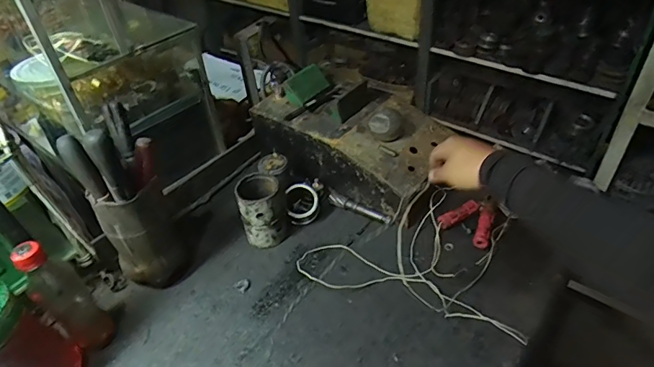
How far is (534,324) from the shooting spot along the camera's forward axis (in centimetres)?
59.1

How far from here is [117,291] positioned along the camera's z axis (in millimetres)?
672

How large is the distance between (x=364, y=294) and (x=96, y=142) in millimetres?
402

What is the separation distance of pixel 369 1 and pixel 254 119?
99.8cm

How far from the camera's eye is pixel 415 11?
5.004 feet

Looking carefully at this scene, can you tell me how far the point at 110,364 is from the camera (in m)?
0.586

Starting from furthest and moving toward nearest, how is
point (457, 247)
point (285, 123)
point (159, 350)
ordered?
point (285, 123), point (457, 247), point (159, 350)

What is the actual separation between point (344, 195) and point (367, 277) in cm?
17.2

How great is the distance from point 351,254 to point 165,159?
1.322ft

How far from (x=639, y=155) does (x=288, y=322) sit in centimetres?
95.9

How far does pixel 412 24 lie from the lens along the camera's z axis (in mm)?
1542

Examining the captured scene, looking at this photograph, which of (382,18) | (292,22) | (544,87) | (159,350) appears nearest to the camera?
(159,350)

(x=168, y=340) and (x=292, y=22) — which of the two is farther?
(x=292, y=22)

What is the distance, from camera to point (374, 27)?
1.617 meters

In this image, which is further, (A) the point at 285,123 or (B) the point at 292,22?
(B) the point at 292,22

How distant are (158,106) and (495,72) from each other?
1.101 meters

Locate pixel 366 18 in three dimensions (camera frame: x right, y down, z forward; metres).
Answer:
(0.155, -0.654, 1.725)

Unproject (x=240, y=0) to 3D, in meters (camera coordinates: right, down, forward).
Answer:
(-0.415, -0.883, 2.101)

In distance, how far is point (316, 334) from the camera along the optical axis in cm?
59.5

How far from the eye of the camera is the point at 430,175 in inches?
24.08

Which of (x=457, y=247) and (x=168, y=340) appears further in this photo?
(x=457, y=247)

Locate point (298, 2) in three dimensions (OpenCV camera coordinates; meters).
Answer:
(-0.123, -0.781, 1.880)

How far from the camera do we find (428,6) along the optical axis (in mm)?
1463
